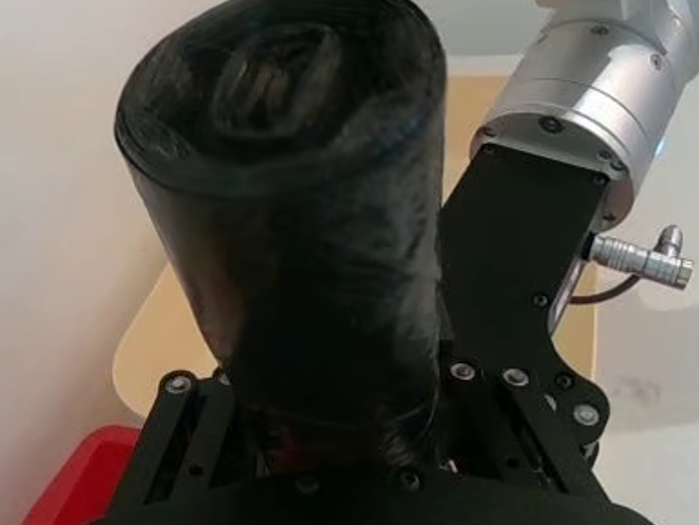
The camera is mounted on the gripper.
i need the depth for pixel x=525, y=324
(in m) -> The camera is 0.184 m from pixel x=525, y=324.
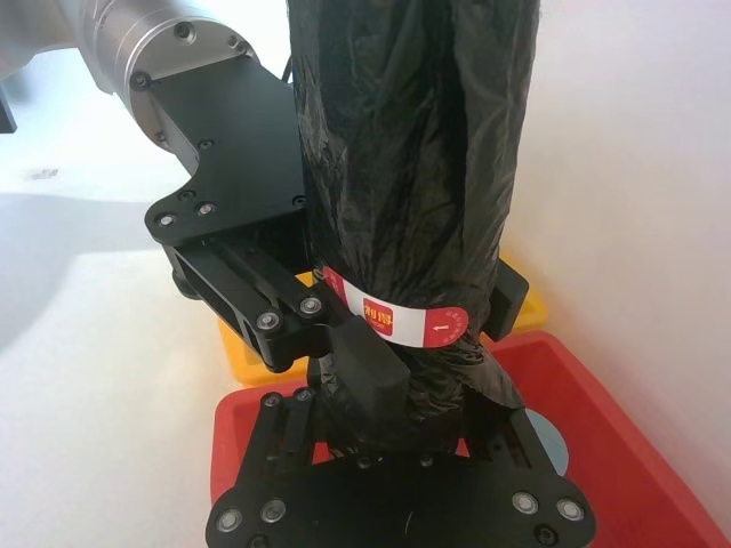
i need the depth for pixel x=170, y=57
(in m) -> The camera is 0.165 m from pixel x=170, y=57.
